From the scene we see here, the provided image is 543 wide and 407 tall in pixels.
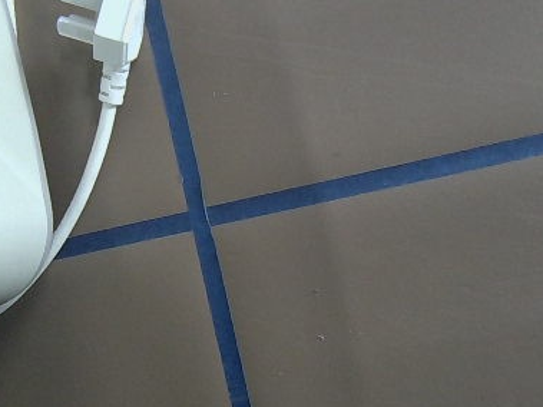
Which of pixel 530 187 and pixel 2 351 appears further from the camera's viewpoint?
pixel 2 351

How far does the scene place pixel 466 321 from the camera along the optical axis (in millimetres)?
311

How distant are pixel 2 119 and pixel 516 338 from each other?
0.833 feet

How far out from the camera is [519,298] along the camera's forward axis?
0.307m

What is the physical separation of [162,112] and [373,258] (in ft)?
0.413

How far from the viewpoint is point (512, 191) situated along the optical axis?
30.7 cm

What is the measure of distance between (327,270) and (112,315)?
0.371ft

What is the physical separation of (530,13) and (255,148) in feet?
0.457

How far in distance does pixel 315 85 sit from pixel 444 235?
0.094 m

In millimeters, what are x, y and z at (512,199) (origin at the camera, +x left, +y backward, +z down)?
(-111, -307, -2)

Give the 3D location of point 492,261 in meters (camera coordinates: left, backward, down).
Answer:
(-0.103, -0.309, 0.027)

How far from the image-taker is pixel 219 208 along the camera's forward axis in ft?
1.084

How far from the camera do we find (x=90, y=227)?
0.341 metres

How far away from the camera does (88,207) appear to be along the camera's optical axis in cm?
34.1

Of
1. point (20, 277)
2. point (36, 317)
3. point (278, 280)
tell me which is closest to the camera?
point (20, 277)

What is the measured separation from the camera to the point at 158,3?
334 millimetres

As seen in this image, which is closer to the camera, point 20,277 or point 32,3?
point 20,277

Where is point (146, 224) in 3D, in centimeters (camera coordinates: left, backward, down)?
(6.3, -33.7, 1.1)

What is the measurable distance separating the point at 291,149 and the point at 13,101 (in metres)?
0.130

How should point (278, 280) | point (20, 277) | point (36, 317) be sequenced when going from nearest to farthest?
point (20, 277)
point (278, 280)
point (36, 317)

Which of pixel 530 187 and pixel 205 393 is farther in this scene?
pixel 205 393

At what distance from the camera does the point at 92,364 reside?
34.2 cm

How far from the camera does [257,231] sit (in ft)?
1.074
